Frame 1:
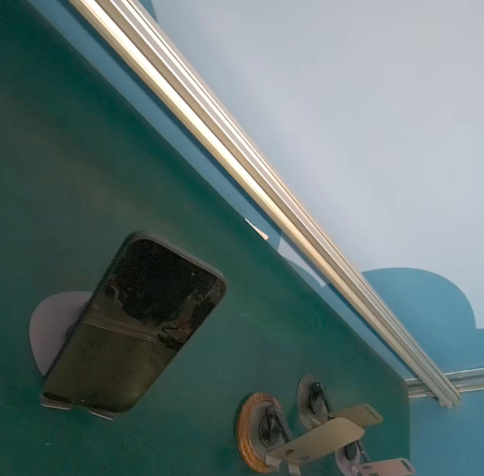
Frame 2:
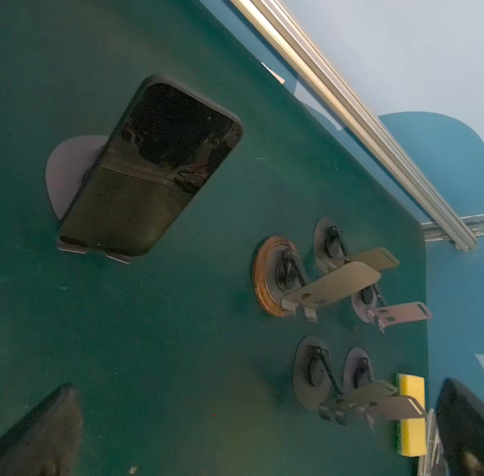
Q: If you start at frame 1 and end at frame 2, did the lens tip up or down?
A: down
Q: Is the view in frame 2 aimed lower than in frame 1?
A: yes
